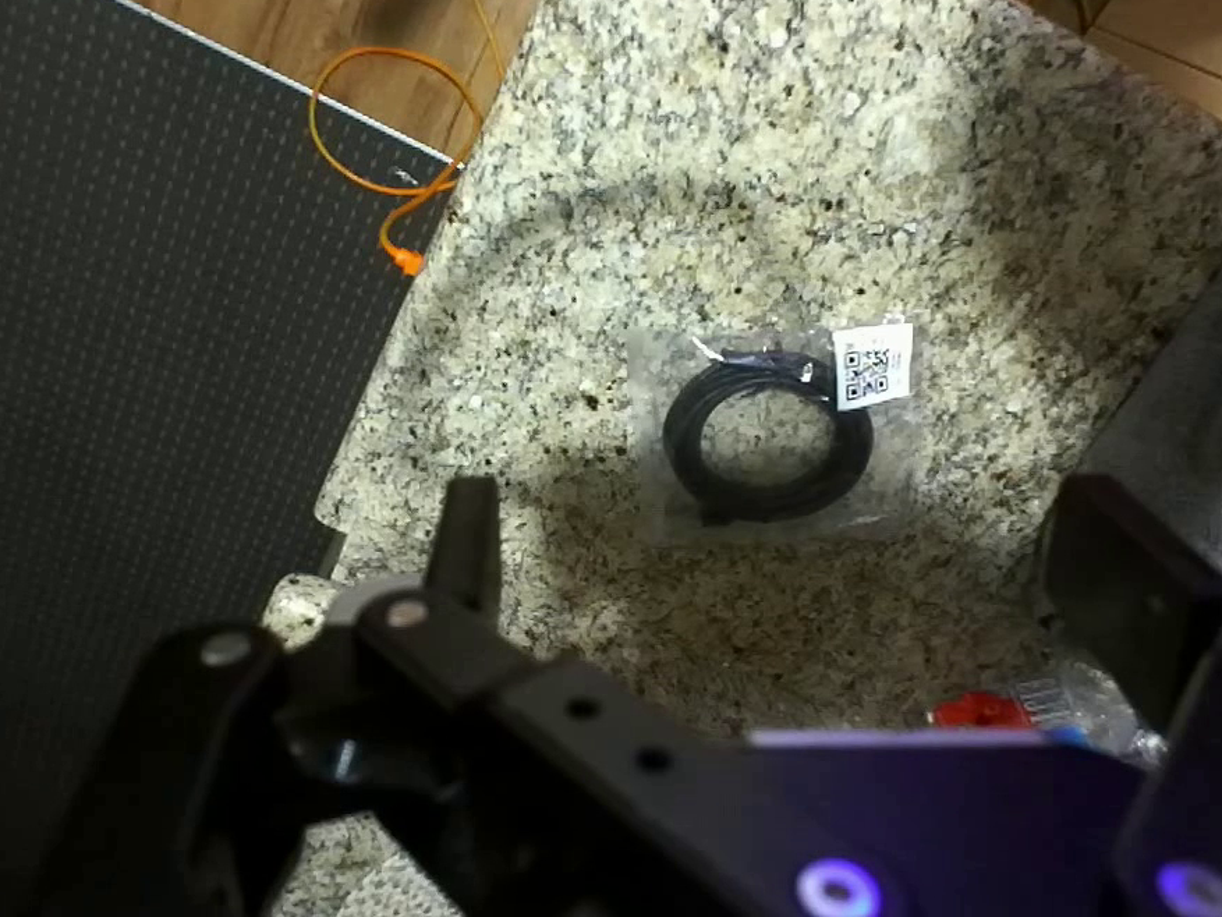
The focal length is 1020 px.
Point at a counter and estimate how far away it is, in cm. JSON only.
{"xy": [754, 66], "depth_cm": 56.2}
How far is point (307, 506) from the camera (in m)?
1.770
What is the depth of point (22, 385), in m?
1.686
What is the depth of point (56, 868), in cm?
7.9
